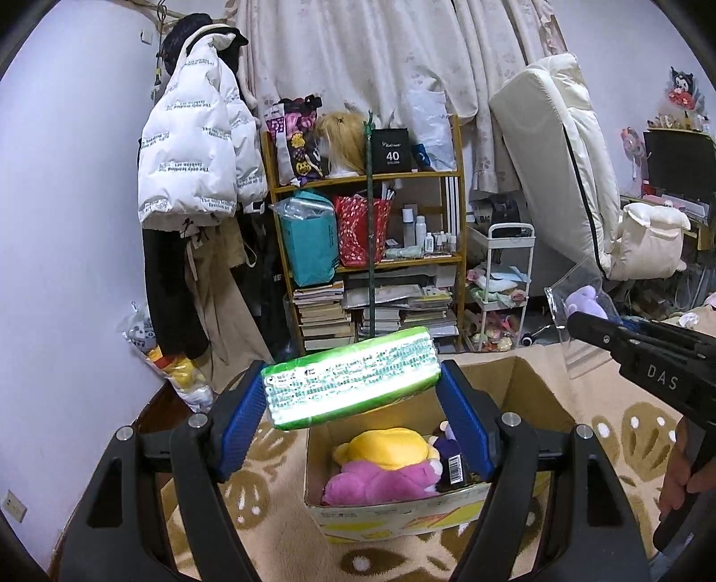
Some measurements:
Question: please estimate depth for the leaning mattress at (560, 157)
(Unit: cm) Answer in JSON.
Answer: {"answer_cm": 59.7}

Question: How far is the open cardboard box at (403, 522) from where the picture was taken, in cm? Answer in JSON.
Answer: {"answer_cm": 16.8}

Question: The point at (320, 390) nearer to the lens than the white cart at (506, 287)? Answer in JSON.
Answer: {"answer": true}

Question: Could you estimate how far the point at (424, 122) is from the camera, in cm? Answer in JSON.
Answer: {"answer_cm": 84.5}

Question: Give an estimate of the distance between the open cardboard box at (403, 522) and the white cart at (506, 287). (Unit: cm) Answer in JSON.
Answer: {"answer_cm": 92.2}

